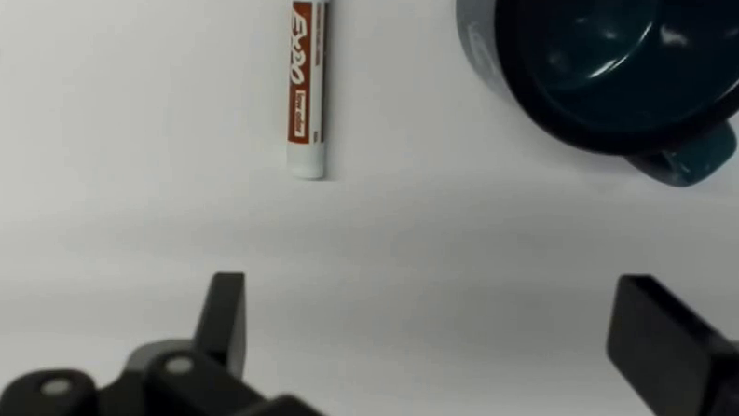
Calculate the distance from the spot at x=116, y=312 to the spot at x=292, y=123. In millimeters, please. 142 millimeters
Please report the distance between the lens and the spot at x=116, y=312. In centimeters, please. 35.6 centimeters
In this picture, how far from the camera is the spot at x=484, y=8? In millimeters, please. 257 millimeters
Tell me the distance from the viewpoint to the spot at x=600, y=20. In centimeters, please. 32.1 centimeters
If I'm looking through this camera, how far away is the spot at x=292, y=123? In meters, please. 0.325 meters
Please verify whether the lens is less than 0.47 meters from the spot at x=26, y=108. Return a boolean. True
